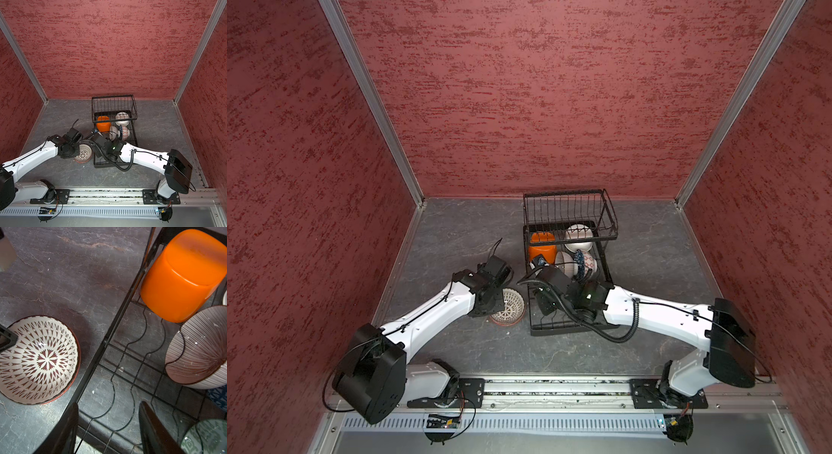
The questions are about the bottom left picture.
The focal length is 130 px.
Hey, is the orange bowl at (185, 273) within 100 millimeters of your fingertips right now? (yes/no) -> no
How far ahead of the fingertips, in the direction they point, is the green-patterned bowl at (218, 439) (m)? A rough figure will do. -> 0.04 meters
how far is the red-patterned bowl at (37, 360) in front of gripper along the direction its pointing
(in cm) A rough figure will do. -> 11 centimeters
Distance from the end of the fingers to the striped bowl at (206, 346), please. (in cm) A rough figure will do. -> 20 centimeters
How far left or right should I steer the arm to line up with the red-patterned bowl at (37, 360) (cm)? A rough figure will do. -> left by 12 centimeters
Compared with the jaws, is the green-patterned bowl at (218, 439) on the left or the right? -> right
